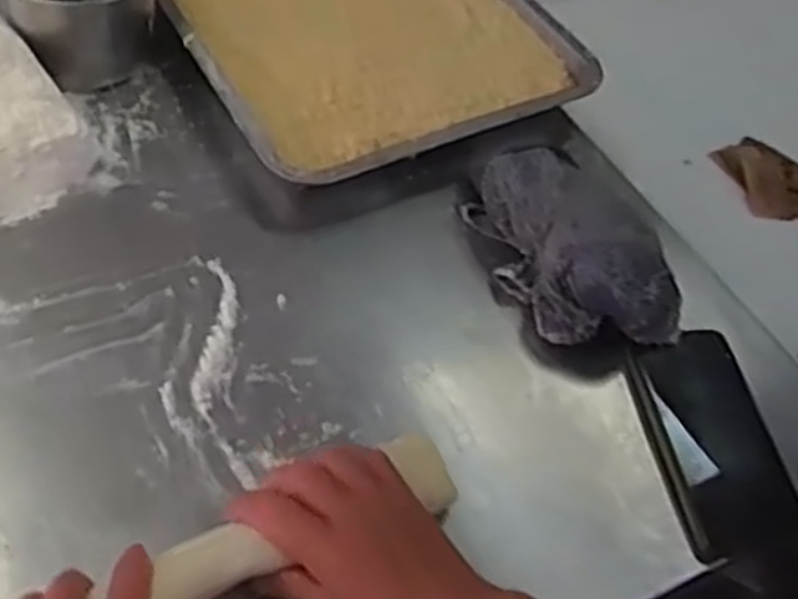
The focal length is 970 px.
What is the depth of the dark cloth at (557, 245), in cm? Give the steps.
Endpoints: (503, 152), (660, 345)
Real size: about 19.1 cm
Size in the image = sqrt((660 - 503)^2 + (345 - 152)^2) = 249 px
Distance = focal length * real size / size in the image = 970 * 19.1 / 249 = 74.4 cm
